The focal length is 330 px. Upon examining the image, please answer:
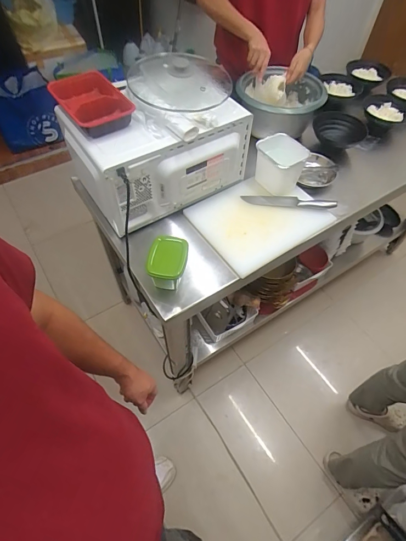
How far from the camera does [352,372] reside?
1452 mm

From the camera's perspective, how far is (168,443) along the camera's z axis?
4.264ft

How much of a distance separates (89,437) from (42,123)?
242.6 centimetres

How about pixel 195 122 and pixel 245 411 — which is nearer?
pixel 195 122

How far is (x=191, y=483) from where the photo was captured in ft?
4.009

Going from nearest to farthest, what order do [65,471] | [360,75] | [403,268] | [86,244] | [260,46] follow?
[65,471], [260,46], [360,75], [403,268], [86,244]

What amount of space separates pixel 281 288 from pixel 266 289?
0.192 feet

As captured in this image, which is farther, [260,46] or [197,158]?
[260,46]

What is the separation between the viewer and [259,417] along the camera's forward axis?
139.0 cm

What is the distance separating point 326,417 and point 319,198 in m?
0.923

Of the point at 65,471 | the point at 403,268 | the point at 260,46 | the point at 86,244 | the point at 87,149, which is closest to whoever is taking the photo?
the point at 65,471

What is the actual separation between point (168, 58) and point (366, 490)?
152.9 cm

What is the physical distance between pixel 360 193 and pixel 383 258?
0.975 m

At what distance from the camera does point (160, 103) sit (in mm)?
812

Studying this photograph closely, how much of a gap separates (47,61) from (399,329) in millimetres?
2741

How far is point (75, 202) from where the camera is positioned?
2197 mm

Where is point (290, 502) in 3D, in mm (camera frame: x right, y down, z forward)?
(321, 851, 1209)

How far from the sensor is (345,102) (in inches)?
48.16

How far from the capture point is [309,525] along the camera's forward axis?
1.164m

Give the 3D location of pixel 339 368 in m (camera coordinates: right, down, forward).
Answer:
(0.611, 0.439, 1.479)

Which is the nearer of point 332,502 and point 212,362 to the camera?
point 332,502

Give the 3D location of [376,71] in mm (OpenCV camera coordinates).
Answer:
(685, -784, 1301)

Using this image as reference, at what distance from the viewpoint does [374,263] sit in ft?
6.020
